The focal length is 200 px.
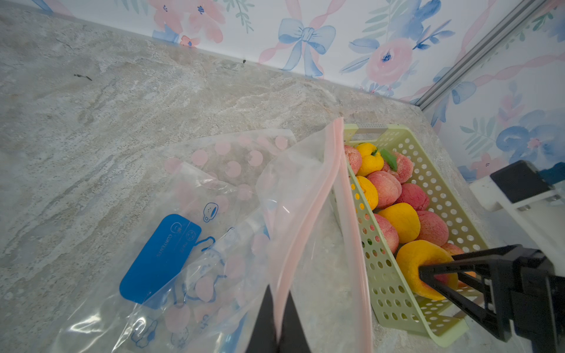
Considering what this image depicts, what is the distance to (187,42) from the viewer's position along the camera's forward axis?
0.44 meters

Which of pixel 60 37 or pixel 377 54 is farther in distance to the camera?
pixel 377 54

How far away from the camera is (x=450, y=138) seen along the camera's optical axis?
63.8cm

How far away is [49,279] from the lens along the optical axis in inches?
7.64

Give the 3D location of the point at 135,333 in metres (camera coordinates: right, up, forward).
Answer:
(-0.142, -0.144, 0.196)

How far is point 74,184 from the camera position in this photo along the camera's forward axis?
0.779 ft

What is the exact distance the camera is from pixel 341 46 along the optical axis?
51.1 centimetres

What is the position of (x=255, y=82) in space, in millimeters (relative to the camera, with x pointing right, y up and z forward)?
(-51, 203, 443)

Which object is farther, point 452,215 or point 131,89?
point 452,215

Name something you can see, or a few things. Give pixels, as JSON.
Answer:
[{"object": "clear printed zip-top bag", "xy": [214, 189]}]

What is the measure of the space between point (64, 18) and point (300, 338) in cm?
56.7

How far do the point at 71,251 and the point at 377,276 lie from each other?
1.187 ft

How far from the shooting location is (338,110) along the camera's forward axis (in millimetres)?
505

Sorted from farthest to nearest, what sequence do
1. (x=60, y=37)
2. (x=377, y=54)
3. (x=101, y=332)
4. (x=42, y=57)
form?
(x=377, y=54)
(x=60, y=37)
(x=42, y=57)
(x=101, y=332)

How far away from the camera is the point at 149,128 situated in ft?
0.99

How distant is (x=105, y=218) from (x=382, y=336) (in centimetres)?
38.9

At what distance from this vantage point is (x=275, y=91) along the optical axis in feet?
1.48

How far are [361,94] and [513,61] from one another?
0.38 m
